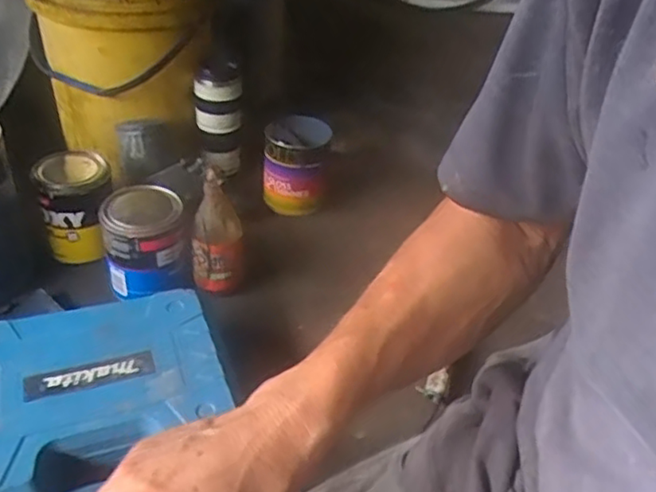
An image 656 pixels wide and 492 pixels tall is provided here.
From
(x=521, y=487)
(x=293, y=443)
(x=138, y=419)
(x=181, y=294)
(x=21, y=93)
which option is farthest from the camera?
(x=21, y=93)

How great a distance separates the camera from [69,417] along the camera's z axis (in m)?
0.602

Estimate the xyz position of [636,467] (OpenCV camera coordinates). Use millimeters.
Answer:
(142, 102, 297)

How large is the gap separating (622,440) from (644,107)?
0.158 meters

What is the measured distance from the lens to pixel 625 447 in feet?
1.006

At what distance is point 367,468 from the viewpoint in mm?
436

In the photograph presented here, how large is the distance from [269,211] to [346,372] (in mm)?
690

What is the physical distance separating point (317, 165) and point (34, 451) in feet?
1.873

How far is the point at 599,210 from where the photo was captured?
28.9 centimetres

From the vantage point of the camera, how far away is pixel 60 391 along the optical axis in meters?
0.631

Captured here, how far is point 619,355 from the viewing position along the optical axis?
11.38 inches

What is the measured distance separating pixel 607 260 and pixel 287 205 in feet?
2.419

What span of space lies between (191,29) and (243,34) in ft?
0.588

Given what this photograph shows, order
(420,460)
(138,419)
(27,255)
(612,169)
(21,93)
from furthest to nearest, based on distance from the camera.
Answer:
(21,93) > (27,255) > (138,419) > (420,460) > (612,169)

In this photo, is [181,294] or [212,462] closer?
[212,462]

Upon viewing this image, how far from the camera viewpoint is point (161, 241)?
79.2 centimetres

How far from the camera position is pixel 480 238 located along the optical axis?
0.388 metres

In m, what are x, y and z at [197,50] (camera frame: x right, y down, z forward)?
(-0.197, -0.296, 0.967)

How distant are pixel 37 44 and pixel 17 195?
257 millimetres

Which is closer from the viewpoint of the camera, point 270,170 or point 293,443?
point 293,443

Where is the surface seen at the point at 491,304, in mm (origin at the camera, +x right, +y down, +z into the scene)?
(99, 35, 391)

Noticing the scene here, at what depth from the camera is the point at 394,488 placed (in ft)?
1.316

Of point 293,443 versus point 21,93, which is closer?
point 293,443
